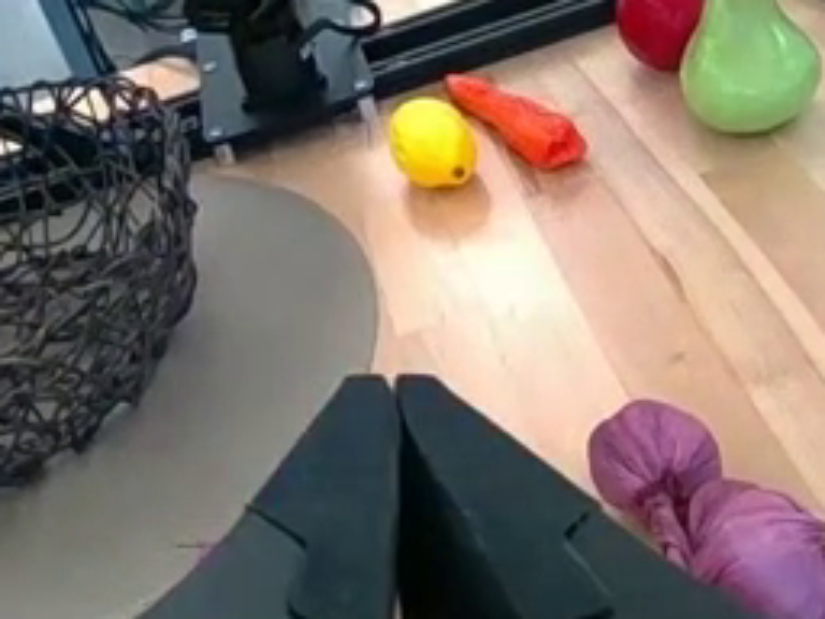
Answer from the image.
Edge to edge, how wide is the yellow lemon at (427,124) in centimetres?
4.9 cm

